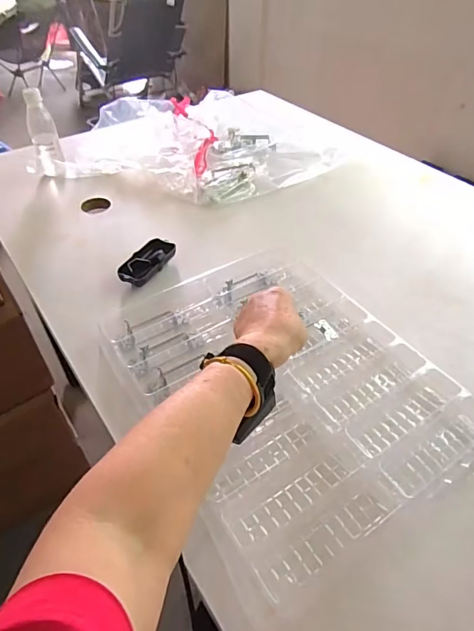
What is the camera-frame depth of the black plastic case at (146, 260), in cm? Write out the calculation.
Edges: (125, 282), (168, 241)
Actual size parallel to the image plane ≈ 10.2 cm
Size in the image = √((168 − 125)² + (282 − 241)²) = 59 px
Focal length ≈ 430 px
Depth = focal length × actual size ÷ size in the image = 430 × 10.2 ÷ 59 = 74.3 cm
